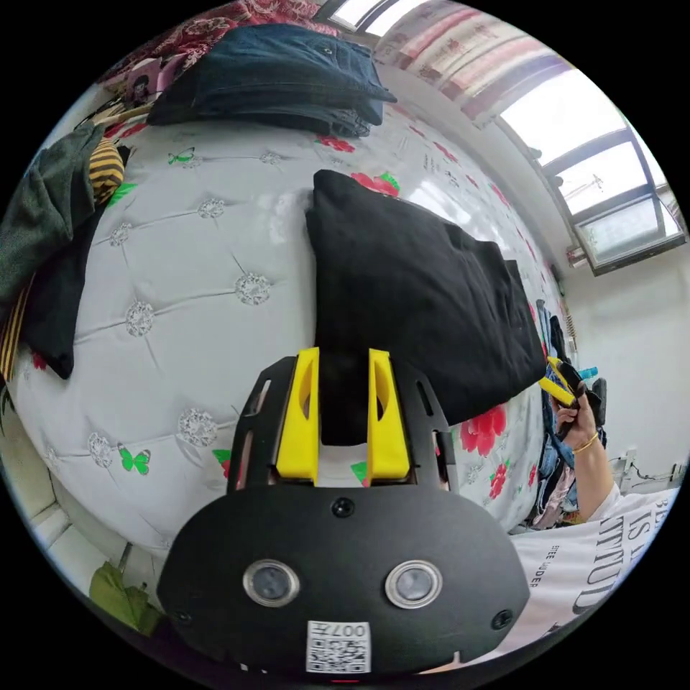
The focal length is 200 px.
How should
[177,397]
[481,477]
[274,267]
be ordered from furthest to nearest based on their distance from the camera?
[481,477]
[274,267]
[177,397]

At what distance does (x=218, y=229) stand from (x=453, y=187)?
0.588 m

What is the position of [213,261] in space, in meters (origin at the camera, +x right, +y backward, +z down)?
(-0.116, -0.144, -0.077)

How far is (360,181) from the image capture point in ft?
0.788

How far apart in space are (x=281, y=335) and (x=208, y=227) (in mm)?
131

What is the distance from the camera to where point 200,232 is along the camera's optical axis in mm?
141

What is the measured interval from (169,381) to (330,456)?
0.476ft

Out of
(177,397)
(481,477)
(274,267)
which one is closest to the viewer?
(177,397)

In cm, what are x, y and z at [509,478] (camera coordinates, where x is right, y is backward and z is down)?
(33.7, -28.5, 26.4)

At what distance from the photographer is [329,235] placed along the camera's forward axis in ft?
0.589

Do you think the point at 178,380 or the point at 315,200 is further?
the point at 315,200

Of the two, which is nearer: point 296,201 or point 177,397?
point 177,397

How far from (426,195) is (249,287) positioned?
38.2 centimetres

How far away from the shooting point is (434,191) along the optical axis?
0.335 meters

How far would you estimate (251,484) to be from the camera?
0.054 metres

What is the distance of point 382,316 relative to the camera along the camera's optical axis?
7.38 inches

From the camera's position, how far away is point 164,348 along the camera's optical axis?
12.0 centimetres

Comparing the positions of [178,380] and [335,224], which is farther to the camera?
[335,224]

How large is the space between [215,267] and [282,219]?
0.085 metres

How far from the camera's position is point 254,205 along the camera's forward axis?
167mm

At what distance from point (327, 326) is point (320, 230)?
9.8 centimetres

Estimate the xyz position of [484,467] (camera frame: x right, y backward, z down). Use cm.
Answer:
(22.0, -24.6, 18.6)

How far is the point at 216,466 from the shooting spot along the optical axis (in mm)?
122
